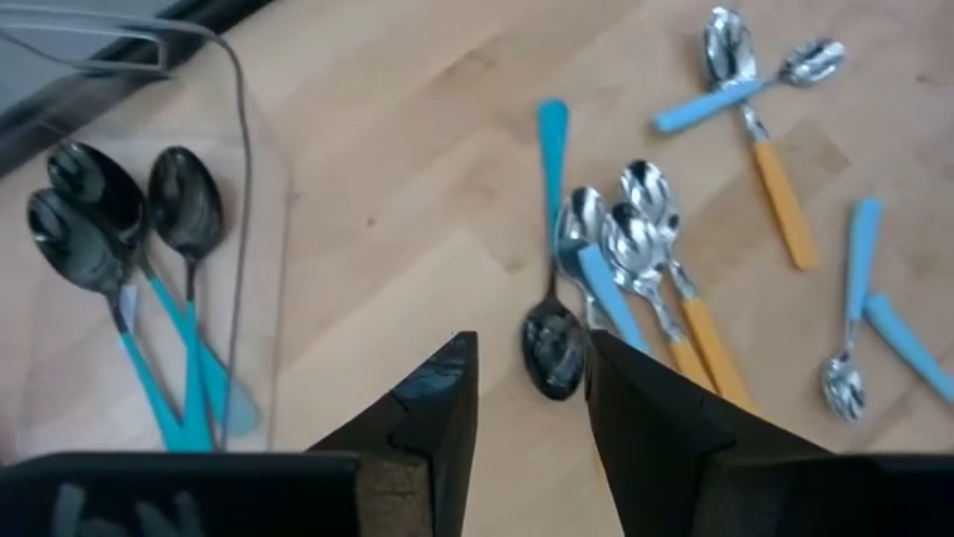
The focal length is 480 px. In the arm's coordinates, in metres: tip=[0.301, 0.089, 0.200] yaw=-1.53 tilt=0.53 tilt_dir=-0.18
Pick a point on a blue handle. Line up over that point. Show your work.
Blue handle: pixel (866, 215)
Where the gripper would land: (457, 355)
Gap right in the picture: about 0.289 m
Gap up in the picture: about 0.095 m
Picture right, in the arm's axes = (cos(yaw), sin(yaw)) = (cos(-1.53), sin(-1.53)) = (0.041, -0.999)
Picture up, in the arm's axes = (-sin(yaw), cos(yaw)) = (0.999, 0.041)
Move = gap right * picture right + gap up * picture up = 0.289 * (0.041, -0.999) + 0.095 * (0.999, 0.041) = (0.107, -0.285) m
Target = tip + move = (0.301, 0.089) + (0.107, -0.285) = (0.408, -0.196) m
Length of the move = sqrt(0.107^2 + (-0.285)^2) = 0.304 m
Already lined up (within 0.02 m)? 0.304 >= 0.02, so no
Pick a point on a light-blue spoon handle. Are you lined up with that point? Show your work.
Light-blue spoon handle: pixel (552, 109)
Where the gripper would land: (457, 355)
Gap right in the picture: about 0.066 m
Gap up in the picture: about 0.169 m
Picture right, in the arm's axes = (cos(yaw), sin(yaw)) = (cos(-1.53), sin(-1.53)) = (0.041, -0.999)
Picture up, in the arm's axes = (-sin(yaw), cos(yaw)) = (0.999, 0.041)
Move = gap right * picture right + gap up * picture up = 0.066 * (0.041, -0.999) + 0.169 * (0.999, 0.041) = (0.172, -0.059) m
Target = tip + move = (0.301, 0.089) + (0.172, -0.059) = (0.473, 0.030) m
Length of the move = sqrt(0.172^2 + (-0.059)^2) = 0.182 m
Lined up (within 0.02 m)? 0.182 >= 0.02, so no
